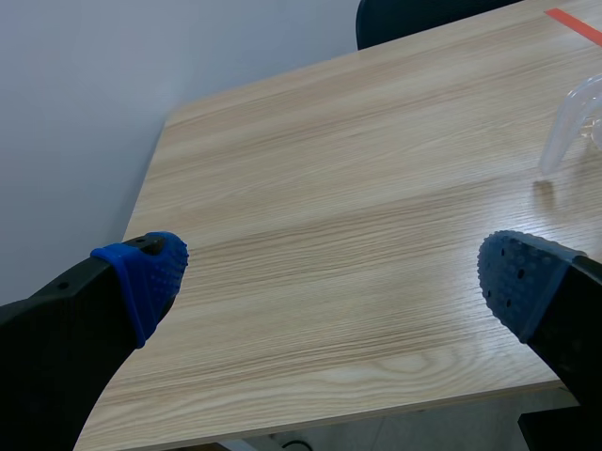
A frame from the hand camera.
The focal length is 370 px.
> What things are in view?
Tabletop, gripper fingers, clear object, reddish-orange strip, dark rounded object, wall, floor
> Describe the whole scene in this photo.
A light wood-grain tabletop fills most of the view, with a plain pale wall on the left. Two black gripper fingers with blue textured tips reach in from the sides. A clear, see-through object sits at the right edge, with a reddish-orange strip and part of a dark rounded object near the top.
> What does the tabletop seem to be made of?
It seems to be made of light wood or a wood-look laminate.
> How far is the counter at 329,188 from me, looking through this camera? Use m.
It's about 0.434 m away.
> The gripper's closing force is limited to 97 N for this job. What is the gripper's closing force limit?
97 N
